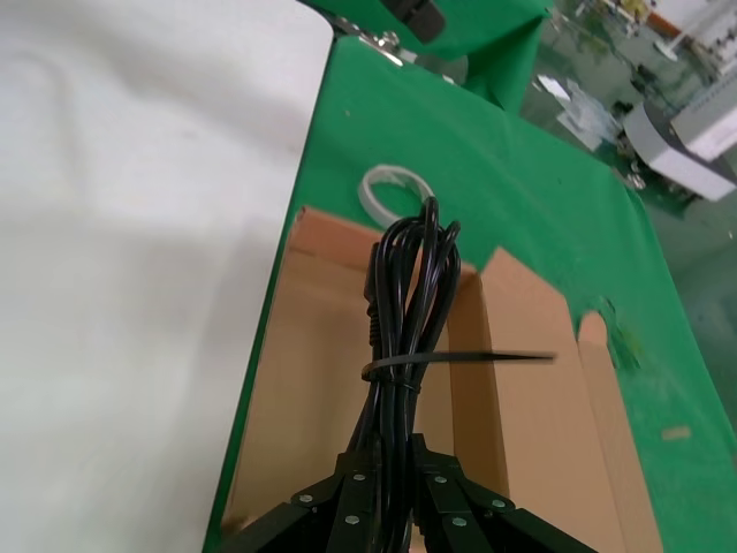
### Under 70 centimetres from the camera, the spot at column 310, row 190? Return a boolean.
True

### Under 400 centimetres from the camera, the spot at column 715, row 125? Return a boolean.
True

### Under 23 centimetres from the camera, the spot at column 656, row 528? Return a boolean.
False

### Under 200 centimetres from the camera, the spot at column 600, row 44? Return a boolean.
False

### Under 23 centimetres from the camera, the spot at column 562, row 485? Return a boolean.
False

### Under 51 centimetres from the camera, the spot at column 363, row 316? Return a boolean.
True

